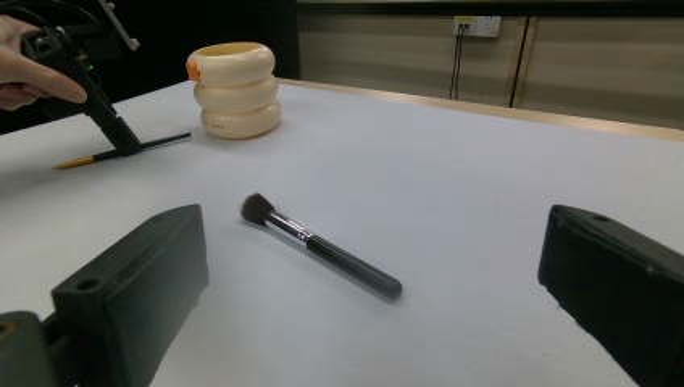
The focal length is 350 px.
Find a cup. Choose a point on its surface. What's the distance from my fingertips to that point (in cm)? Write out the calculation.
Where the fingertips would meet: at (369, 213), depth ≈ 11.2 cm
Cup: at (229, 68), depth ≈ 38.2 cm
Ahead = object depth − fingertip depth = 38.2 − 11.2 = 27.0 cm
Right of the fingertips ≈ -13.1 cm
Down from the fingertips ≈ -14.2 cm
Total distance = √(ahead² + right² + down²) = √(27.0² + (-13.1)² + (-14.2)²) = 33.2 cm
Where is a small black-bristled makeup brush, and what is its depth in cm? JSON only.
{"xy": [260, 213], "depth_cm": 27.7}
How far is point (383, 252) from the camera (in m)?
0.249
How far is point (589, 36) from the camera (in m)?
1.228
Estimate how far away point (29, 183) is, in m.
0.369
